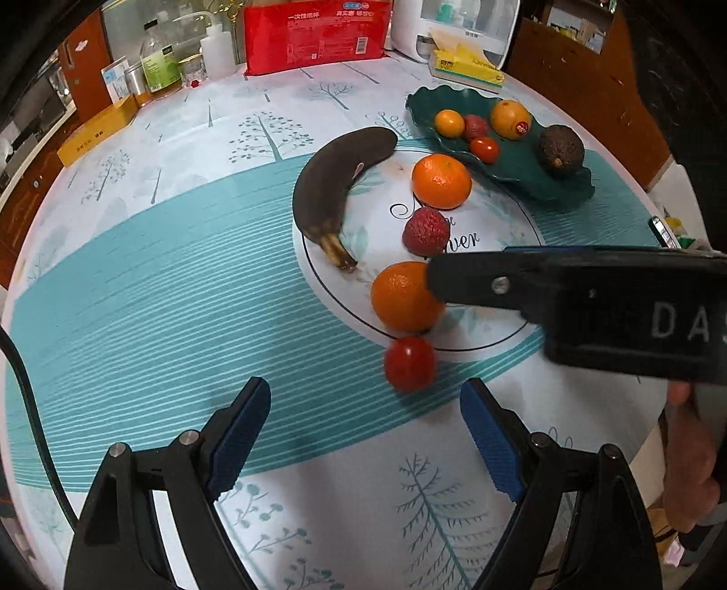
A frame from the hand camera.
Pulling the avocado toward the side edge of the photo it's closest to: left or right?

right

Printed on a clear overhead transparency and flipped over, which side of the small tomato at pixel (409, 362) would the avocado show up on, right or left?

left

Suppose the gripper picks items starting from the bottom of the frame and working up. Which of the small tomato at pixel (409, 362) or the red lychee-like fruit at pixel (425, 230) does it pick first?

the small tomato

